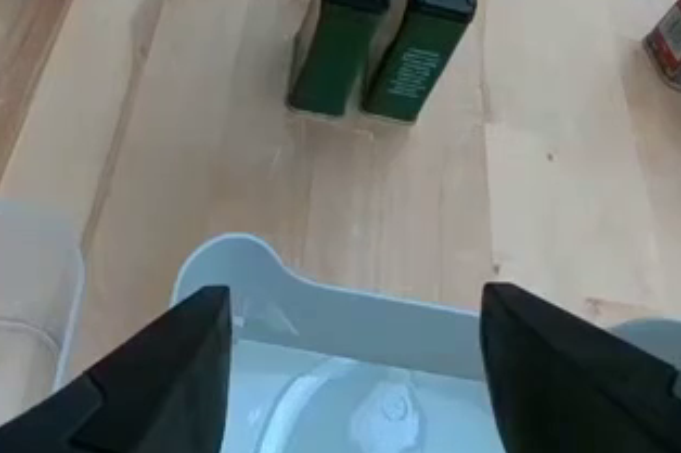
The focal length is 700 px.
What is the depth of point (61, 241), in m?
0.30
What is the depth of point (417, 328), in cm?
27.4
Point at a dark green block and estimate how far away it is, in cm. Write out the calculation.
Position in the image: (348, 11)
Edge pixels: (310, 9), (377, 28)
Size in pixels = √((377 − 310)² + (28 − 9)²) = 70 px
Real size ≈ 3.1 cm
Distance = focal length × real size ÷ size in pixels = 700 × 3.1 ÷ 70 = 31.0 cm
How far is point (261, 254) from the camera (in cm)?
24.1
